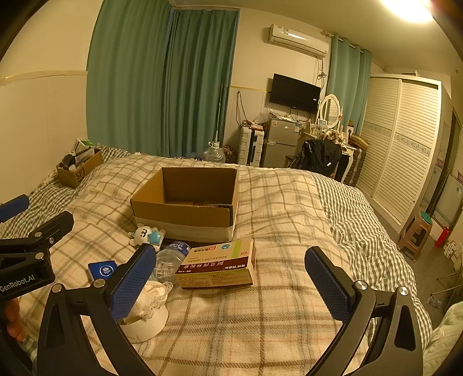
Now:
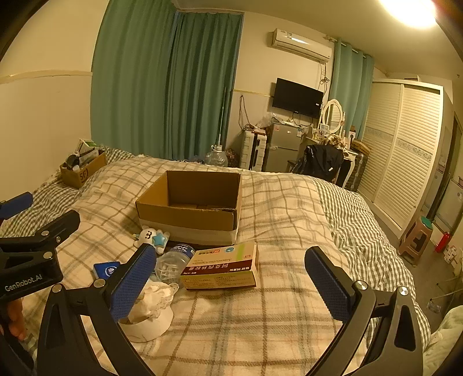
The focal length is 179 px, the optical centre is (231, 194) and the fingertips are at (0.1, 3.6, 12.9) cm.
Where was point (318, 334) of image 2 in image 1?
[318, 334]
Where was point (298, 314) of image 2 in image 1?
[297, 313]
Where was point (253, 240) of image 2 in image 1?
[251, 237]
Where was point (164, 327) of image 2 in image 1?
[158, 327]
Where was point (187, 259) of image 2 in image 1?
[182, 257]
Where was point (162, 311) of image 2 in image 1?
[155, 311]
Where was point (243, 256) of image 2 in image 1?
[239, 253]
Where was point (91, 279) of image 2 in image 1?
[86, 278]
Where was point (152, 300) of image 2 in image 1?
[145, 300]
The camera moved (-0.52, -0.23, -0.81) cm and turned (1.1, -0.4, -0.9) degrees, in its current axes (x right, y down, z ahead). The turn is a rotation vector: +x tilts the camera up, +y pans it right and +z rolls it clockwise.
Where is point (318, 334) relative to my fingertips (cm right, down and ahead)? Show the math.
Match in image 1: (318, 334)
Lens distortion: too large to triangulate
Estimated depth: about 13.6 cm
Right of the camera: about 9.9 cm
Down from the camera: about 15.9 cm
Offset = (right, down, depth) - fingertips = (9.9, 15.9, 13.6) - (0.1, 3.6, 12.9) = (9.8, 12.3, 0.7) cm
Would closing now pinch that exact spot? no
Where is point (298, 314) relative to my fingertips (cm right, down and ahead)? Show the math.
Match in image 1: (297, 313)
Lens distortion: too large to triangulate
Estimated depth: about 16.5 cm
Right of the camera: about 7.9 cm
Down from the camera: about 14.2 cm
Offset = (right, down, depth) - fingertips = (7.9, 14.2, 16.5) - (0.1, 3.6, 12.9) = (7.8, 10.6, 3.6) cm
Would closing now pinch that exact spot? no
